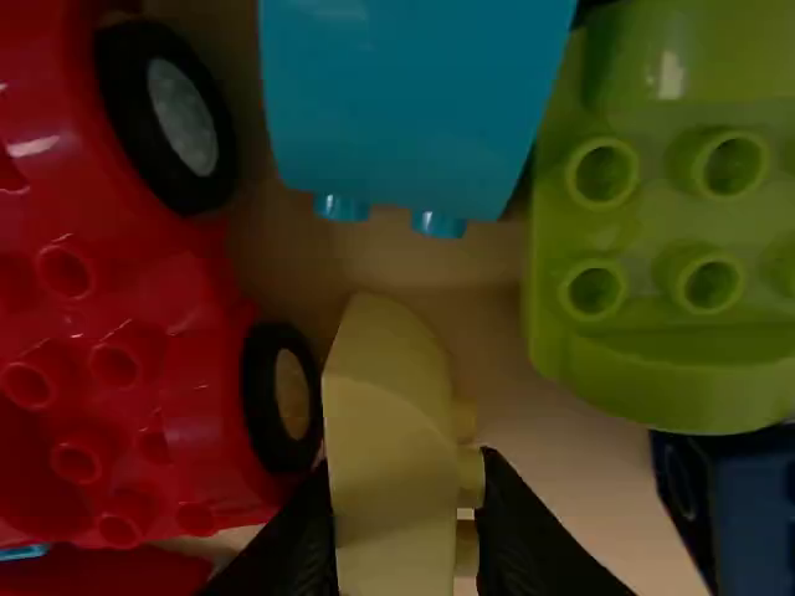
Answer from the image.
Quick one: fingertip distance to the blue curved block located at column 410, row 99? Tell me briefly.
I estimate 7.0 cm.
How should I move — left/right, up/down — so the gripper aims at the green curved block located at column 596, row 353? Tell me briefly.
2.7 cm right and 3.5 cm up.
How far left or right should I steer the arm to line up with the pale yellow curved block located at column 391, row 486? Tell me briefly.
Should be 0.3 cm left.
